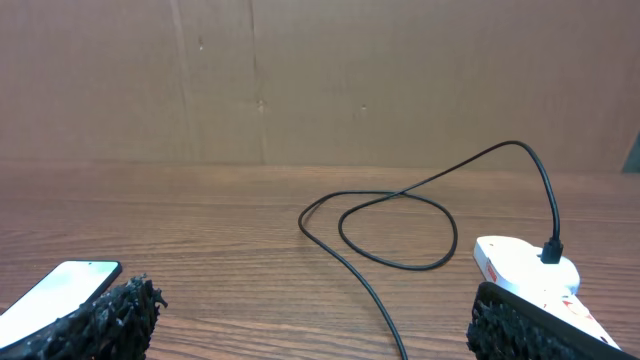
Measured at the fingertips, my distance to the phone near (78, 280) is 37 cm.
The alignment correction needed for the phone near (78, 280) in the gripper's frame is 26 cm to the left and 18 cm down.
